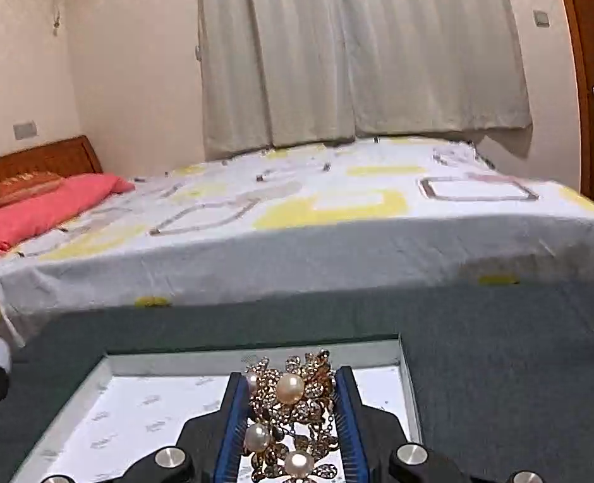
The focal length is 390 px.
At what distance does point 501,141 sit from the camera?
69.62 inches

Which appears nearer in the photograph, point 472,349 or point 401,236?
point 472,349

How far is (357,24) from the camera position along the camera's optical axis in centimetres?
167.0

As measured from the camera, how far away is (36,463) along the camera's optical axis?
0.811 ft

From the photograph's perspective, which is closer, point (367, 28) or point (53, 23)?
point (367, 28)

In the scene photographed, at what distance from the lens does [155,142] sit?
2.14 metres

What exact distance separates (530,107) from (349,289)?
178.1 centimetres

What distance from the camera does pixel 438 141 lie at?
5.581ft

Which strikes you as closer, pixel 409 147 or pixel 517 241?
pixel 517 241

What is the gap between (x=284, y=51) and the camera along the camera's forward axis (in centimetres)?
176.3

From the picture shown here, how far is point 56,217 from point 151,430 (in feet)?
4.21

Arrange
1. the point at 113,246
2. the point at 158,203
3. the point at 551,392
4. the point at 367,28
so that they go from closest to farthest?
the point at 551,392 → the point at 113,246 → the point at 158,203 → the point at 367,28

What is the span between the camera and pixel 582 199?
57.0 cm

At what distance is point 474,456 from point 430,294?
302 millimetres

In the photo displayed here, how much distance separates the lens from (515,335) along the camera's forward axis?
35.1 centimetres

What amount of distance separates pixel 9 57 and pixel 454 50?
233.8cm

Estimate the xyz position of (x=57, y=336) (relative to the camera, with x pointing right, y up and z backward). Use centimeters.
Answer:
(-41.8, -15.4, -56.6)

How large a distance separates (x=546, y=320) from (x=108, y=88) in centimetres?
246.2

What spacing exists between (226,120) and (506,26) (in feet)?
5.05

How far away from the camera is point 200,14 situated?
184.2cm

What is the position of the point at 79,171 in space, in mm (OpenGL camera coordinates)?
(-1315, 461, -2080)

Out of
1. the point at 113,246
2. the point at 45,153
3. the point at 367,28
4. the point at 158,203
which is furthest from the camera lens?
the point at 45,153

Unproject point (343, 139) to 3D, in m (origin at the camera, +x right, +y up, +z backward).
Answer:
(0.228, 0.507, -1.865)
